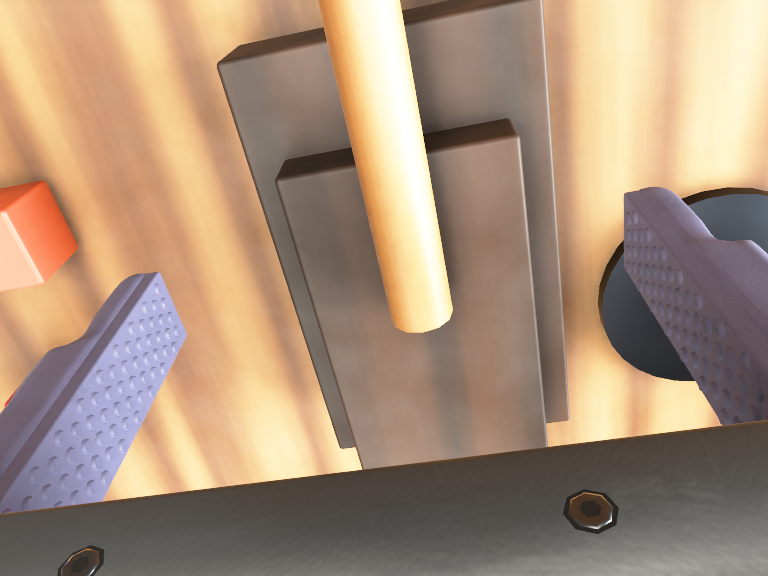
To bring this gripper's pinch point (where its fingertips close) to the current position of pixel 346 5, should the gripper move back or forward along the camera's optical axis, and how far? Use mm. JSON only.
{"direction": "forward", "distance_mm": 24}

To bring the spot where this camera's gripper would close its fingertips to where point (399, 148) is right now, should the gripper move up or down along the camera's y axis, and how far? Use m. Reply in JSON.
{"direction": "up", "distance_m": 0.039}

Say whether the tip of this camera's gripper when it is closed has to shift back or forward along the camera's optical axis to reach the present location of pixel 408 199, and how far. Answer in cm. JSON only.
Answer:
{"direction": "forward", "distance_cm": 5.4}

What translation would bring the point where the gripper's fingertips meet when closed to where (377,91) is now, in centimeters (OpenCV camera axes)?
(-0.3, -5.4, 3.5)

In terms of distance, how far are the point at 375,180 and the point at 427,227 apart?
0.025 m

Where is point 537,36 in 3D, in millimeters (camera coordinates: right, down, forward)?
(55, -89, 222)

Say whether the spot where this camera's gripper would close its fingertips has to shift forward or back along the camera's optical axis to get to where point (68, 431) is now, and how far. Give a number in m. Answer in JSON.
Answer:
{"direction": "back", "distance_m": 0.041}

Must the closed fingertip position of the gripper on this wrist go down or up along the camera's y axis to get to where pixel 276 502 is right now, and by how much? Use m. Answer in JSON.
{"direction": "down", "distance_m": 0.027}

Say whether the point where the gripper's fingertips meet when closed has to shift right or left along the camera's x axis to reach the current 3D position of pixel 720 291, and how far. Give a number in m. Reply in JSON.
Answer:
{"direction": "right", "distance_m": 0.054}

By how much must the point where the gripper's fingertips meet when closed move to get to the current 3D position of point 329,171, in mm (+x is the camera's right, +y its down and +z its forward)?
(-21, -37, 74)

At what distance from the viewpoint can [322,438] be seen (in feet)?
1.257

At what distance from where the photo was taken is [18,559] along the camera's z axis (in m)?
0.066

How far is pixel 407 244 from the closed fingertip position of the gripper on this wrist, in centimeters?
6.3

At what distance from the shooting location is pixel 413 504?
62 millimetres

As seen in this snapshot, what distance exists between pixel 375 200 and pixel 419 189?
0.049ft

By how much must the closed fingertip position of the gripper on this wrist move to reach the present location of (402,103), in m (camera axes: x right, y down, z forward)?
(0.005, -0.052, 0.040)

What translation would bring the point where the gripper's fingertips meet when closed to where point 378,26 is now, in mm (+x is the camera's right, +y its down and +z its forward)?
(-3, -70, 27)

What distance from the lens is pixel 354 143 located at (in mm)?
202

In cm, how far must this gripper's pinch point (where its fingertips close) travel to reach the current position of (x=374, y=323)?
10.9

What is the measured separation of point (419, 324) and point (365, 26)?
10.4cm
